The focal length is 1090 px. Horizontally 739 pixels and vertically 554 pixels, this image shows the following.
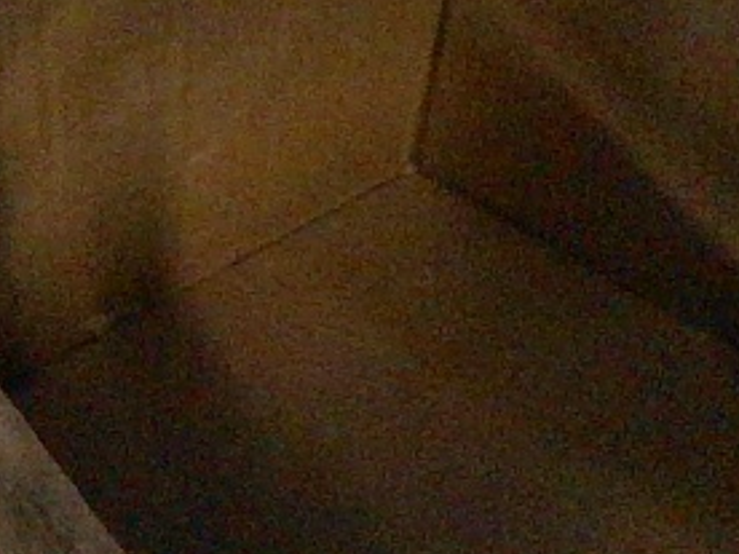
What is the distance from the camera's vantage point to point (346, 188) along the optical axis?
456 mm

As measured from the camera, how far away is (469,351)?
0.405 metres

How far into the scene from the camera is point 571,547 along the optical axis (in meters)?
0.345

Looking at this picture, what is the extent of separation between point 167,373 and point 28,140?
101 mm

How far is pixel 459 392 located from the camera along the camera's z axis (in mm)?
389

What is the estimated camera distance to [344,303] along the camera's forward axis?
41.4 cm

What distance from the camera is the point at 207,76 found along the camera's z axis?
0.361 meters

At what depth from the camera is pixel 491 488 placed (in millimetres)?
358

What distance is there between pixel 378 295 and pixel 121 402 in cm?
11.1

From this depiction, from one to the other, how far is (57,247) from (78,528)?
250mm

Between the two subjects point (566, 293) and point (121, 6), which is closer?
point (121, 6)

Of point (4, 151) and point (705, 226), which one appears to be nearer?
point (4, 151)

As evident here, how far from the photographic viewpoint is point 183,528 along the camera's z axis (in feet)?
1.080

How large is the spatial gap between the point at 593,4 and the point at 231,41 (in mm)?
132

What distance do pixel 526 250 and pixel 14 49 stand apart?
0.235 metres

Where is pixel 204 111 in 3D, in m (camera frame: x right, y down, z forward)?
(-0.057, -0.057, 0.369)

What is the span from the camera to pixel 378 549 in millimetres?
334

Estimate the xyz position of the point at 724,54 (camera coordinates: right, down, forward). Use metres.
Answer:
(0.117, -0.074, 0.372)

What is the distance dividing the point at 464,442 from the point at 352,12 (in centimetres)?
16.1

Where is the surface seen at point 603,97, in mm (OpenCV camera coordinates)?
(86, -67, 409)
